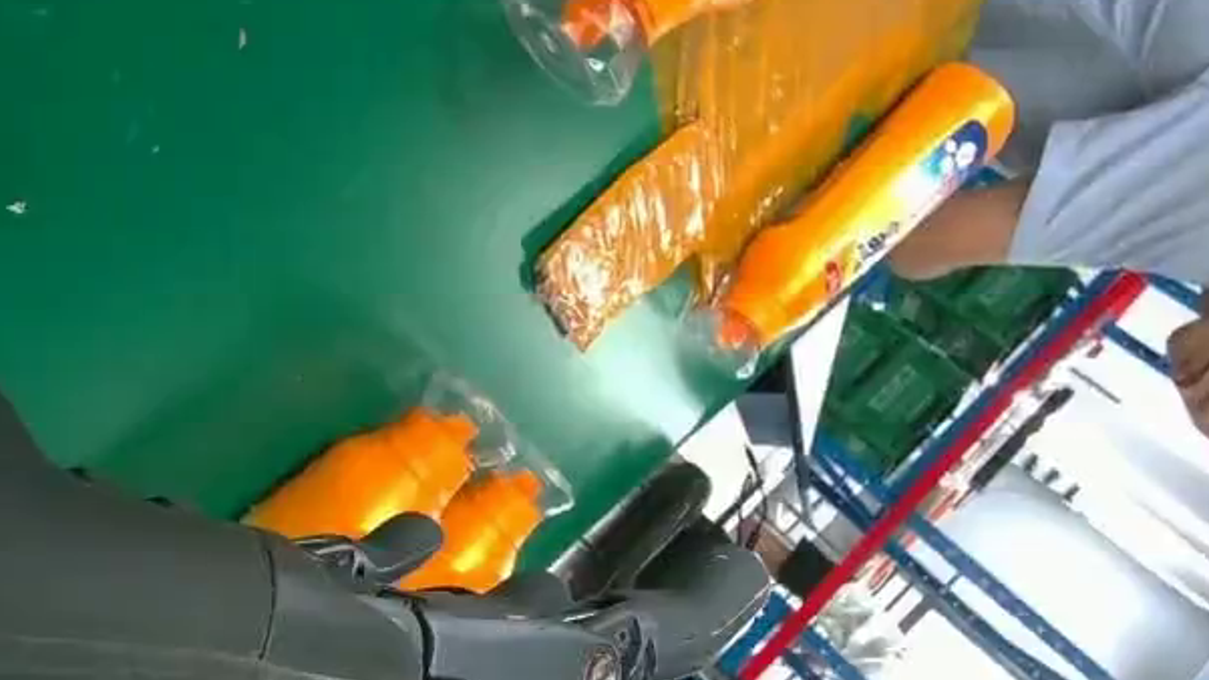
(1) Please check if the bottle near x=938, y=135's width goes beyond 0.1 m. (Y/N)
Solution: N
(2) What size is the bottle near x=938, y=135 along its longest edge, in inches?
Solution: 10.4
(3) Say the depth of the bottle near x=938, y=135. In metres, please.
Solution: 0.600
